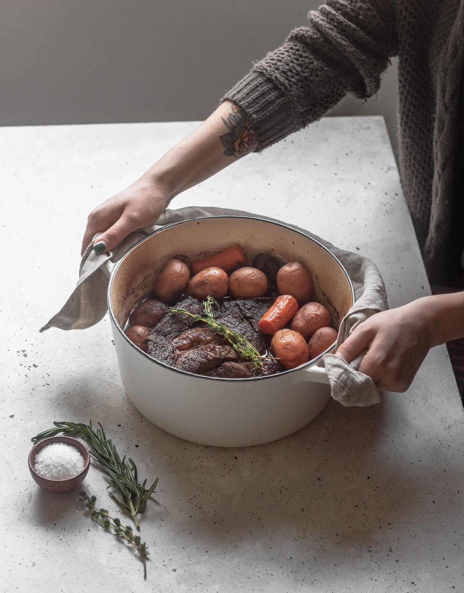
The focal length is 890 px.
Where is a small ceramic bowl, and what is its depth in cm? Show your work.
Location: (59, 483)
Edges: (34, 480), (87, 449)
Size in pixels = sqrt((87 - 34)**2 + (480 - 449)**2) = 61 px
Real size ~ 6.1 cm
Depth = focal length * real size / size in pixels = 890 * 6.1 / 61 = 89.0 cm
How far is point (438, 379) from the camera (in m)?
1.056
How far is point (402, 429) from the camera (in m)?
1.000
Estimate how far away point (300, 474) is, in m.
0.950
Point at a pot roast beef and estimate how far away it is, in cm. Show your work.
Location: (208, 344)
Edges: (149, 341), (270, 338)
Size in pixels = sqrt((270 - 149)**2 + (341 - 338)**2) = 121 px
Real size ~ 13.1 cm
Depth = focal length * real size / size in pixels = 890 * 13.1 / 121 = 96.4 cm
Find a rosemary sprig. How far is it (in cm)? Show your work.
Location: (109, 465)
Edges: (66, 423), (146, 502)
Size in pixels = sqrt((146 - 66)**2 + (502 - 423)**2) = 112 px
Real size ~ 11.7 cm
Depth = focal length * real size / size in pixels = 890 * 11.7 / 112 = 93.0 cm
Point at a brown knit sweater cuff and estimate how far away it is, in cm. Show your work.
Location: (264, 107)
Edges: (243, 78), (285, 136)
Size in pixels = sqrt((285 - 243)**2 + (136 - 78)**2) = 72 px
Real size ~ 8.9 cm
Depth = focal length * real size / size in pixels = 890 * 8.9 / 72 = 110.0 cm
